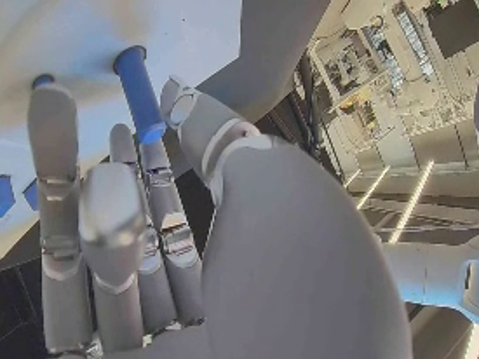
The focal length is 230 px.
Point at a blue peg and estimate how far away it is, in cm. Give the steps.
Location: (138, 91)
Opposite edges: (127, 49), (151, 142)
Span in pixels = √((151 − 127)² + (142 − 49)²) = 96 px
Real span ≈ 4.7 cm
Depth = focal length × real span ÷ span in pixels = 230 × 4.7 ÷ 96 = 11.3 cm
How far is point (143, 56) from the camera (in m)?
0.136
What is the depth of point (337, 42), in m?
2.817
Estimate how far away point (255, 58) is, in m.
0.266
